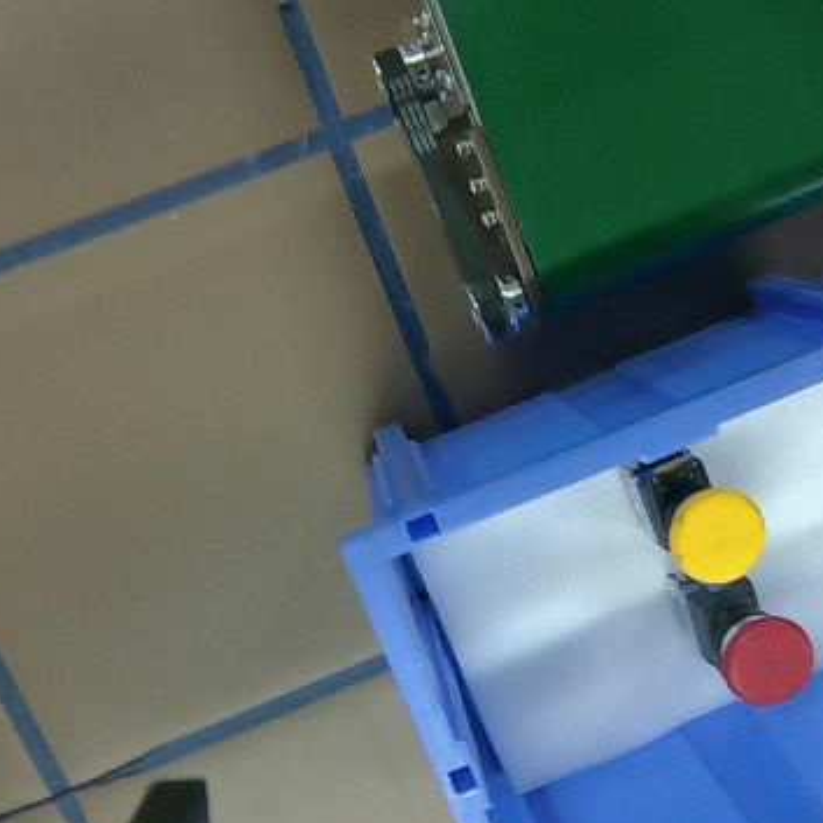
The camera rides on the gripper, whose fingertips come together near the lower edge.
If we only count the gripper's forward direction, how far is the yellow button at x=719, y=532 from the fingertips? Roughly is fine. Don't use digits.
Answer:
Twenty-six centimetres
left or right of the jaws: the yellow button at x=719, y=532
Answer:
Right
